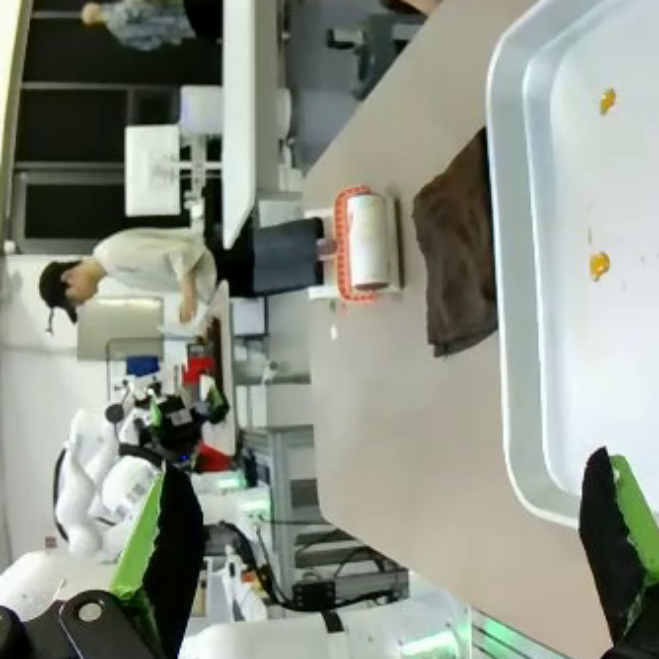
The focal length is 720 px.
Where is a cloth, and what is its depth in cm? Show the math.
Location: (450, 210)
Edges: (449, 166), (460, 350)
Size in the image = √((460 - 449)² + (350 - 166)²) = 184 px
True size ≈ 17.1 cm
Depth = focal length · true size / size in the image = 720 · 17.1 / 184 = 66.9 cm
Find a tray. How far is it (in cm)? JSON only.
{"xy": [648, 91], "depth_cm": 40.5}
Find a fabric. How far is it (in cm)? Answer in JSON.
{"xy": [145, 24], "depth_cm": 515.8}
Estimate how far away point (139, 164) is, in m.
5.147
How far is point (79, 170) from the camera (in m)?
5.789
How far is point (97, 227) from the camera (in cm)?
588.6
